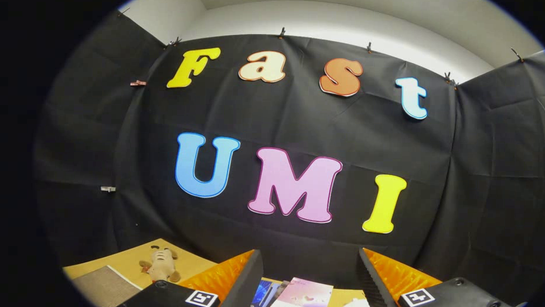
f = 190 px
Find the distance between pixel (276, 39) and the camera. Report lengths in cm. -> 88.4 cm
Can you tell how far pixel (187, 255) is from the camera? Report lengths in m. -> 0.750 m
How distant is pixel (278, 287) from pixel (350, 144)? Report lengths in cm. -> 69.4 cm
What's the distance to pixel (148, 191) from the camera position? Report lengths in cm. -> 91.3 cm
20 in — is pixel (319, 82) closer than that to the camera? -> No
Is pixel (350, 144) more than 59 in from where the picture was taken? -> No
